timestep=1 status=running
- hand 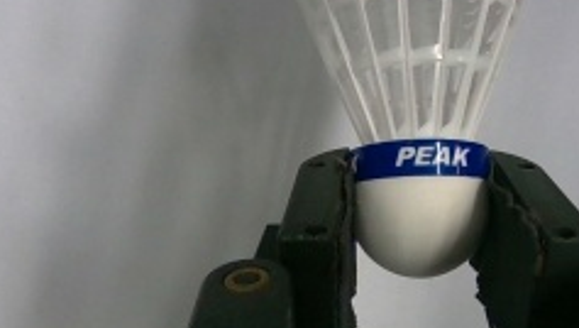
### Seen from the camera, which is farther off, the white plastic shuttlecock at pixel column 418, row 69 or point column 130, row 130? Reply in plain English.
The more distant is point column 130, row 130.

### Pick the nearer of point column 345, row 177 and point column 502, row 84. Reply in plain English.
I'd say point column 345, row 177.

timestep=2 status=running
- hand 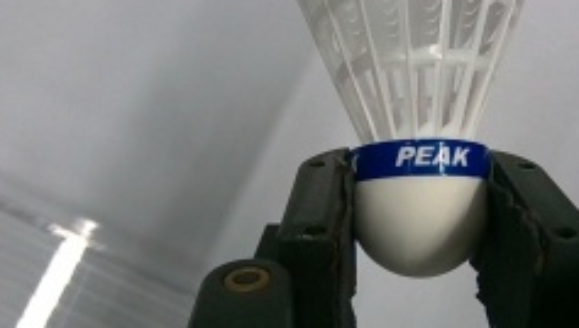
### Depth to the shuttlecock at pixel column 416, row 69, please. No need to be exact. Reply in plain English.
Around 9 cm.

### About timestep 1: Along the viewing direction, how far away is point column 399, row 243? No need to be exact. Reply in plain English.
I'd estimate 9 cm.

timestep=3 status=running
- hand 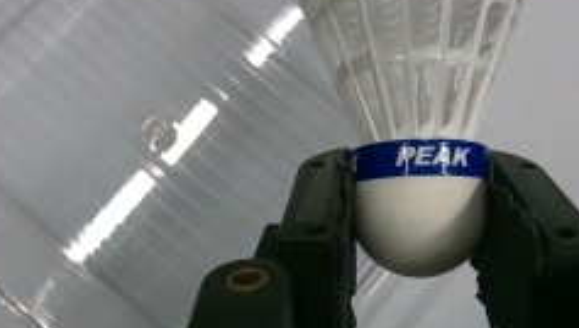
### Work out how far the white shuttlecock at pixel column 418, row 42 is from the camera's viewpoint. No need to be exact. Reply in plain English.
About 9 cm from the camera.

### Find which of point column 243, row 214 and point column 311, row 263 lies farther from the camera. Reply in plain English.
Point column 243, row 214, I'd say.

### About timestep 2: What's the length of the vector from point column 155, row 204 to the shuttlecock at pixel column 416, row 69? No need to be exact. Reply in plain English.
~19 cm

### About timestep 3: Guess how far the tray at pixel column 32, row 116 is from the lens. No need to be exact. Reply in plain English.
Close to 29 cm.

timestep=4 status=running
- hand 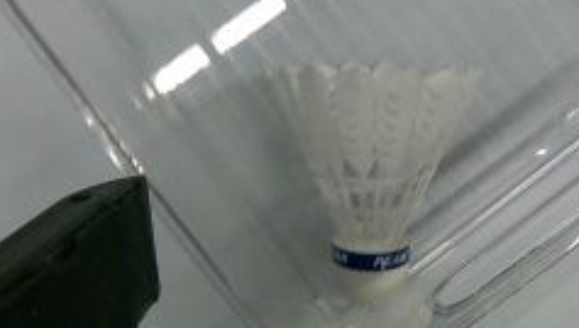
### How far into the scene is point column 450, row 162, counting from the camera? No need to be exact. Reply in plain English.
Looks like 19 cm.

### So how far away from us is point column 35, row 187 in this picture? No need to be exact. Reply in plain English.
Depth: 20 cm.

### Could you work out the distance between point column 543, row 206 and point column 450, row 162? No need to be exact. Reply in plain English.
Somewhere around 4 cm.

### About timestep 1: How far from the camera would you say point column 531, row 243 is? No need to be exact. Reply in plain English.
That's 7 cm.

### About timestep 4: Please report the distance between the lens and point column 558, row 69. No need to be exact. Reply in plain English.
Around 19 cm.

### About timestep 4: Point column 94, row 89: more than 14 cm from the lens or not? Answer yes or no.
Yes

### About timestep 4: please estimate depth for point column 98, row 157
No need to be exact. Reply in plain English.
Point column 98, row 157 sits about 20 cm away.

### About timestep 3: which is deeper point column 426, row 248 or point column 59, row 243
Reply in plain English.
Point column 59, row 243 is deeper.

